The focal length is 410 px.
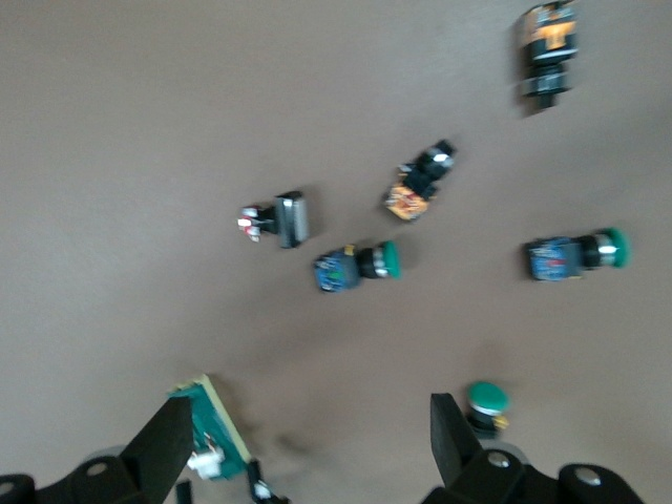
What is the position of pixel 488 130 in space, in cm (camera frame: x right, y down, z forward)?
(13.5, -11.1, 36.4)

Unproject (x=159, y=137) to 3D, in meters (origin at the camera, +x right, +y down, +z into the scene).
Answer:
(-0.175, -0.114, 0.394)

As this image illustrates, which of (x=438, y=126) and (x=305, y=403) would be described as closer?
(x=438, y=126)

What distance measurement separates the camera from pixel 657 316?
0.396 metres

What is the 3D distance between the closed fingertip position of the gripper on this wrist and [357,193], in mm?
257

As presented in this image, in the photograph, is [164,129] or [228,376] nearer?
[164,129]

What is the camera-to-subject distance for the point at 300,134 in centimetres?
38.1

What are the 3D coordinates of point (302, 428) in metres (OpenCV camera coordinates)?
(-0.042, 0.205, 0.472)

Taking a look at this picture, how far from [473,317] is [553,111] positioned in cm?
20.6

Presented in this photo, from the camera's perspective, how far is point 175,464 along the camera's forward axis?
134 millimetres

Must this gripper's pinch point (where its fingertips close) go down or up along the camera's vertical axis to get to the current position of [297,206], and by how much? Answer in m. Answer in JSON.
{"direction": "up", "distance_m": 0.103}

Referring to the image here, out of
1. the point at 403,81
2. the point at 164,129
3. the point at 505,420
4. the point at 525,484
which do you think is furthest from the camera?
the point at 505,420

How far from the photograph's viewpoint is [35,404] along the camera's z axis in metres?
0.500

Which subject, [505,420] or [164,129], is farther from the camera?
[505,420]

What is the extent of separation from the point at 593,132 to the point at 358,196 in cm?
21.6

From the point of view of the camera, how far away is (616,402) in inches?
16.74

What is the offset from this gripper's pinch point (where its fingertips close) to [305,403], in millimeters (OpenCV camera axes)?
(-27, 111, 299)

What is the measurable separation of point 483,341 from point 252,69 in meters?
0.350

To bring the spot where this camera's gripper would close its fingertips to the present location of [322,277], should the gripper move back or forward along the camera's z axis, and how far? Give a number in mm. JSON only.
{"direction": "forward", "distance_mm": 226}

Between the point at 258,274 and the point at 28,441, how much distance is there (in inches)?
15.51

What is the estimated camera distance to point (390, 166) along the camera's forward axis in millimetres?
381

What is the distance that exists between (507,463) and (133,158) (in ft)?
1.367

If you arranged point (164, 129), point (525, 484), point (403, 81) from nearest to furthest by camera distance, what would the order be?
point (525, 484) < point (403, 81) < point (164, 129)

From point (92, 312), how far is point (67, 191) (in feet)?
0.446

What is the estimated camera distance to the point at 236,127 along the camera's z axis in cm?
38.5

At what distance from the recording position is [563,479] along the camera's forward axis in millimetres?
96

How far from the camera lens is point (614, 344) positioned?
16.06 inches
